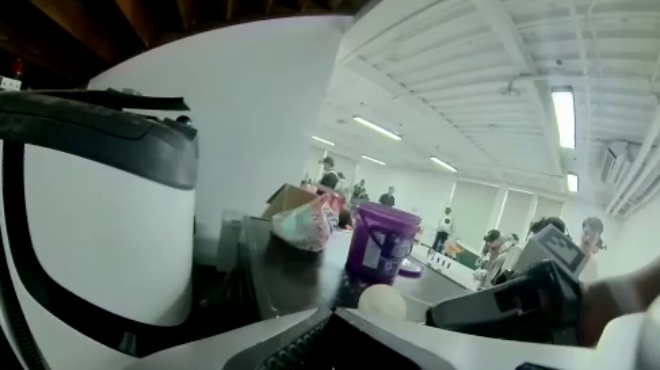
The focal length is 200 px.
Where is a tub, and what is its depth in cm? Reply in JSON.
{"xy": [380, 240], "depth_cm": 44.3}
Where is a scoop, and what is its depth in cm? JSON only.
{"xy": [382, 301], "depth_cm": 18.2}
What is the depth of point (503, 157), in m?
3.675
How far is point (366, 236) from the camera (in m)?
0.461
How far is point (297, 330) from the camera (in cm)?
8.4
